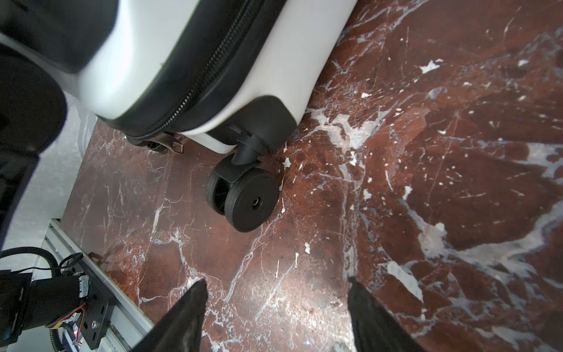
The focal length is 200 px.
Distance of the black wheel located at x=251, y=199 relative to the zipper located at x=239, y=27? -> Around 115 mm.
